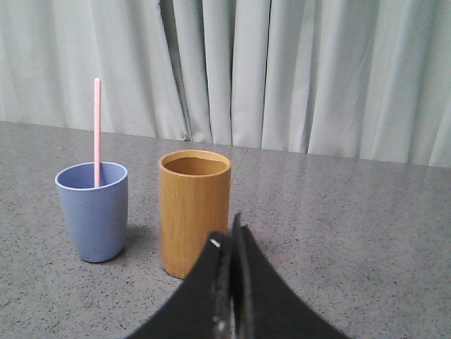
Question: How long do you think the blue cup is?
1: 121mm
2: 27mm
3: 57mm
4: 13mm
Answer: 1

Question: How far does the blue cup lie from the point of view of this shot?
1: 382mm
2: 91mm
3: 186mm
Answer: 1

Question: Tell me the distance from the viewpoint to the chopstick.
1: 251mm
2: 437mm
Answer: 2

